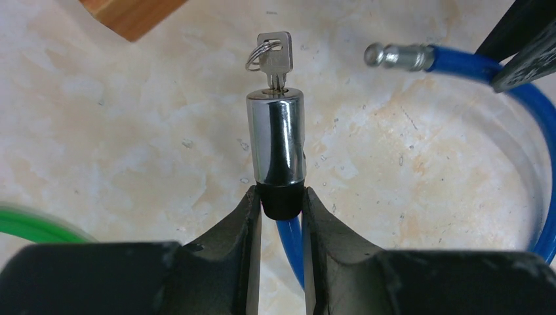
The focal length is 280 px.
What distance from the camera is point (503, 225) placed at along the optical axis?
0.223 metres

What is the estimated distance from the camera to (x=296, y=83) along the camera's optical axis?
7.77 inches

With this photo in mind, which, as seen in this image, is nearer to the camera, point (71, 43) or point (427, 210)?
point (71, 43)

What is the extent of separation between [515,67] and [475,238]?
5.93 inches

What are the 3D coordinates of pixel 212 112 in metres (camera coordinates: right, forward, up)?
(-0.048, 0.195, 0.031)

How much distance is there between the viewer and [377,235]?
8.47 inches

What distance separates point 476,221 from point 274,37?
0.693 ft

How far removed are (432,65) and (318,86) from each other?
8.7 centimetres

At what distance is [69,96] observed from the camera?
0.609 feet

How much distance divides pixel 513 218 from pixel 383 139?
5.04 inches

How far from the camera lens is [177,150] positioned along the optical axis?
19.5 cm

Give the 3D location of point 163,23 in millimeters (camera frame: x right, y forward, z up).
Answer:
(-79, 185, 88)

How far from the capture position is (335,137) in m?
0.204

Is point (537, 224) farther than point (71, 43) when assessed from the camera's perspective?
Yes

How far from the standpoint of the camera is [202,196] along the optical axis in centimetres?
20.0

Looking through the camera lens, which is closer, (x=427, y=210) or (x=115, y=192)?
(x=115, y=192)

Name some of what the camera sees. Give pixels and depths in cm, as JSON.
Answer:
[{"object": "chrome lock barrel", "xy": [277, 138], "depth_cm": 12.2}]

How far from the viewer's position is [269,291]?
21.3 centimetres
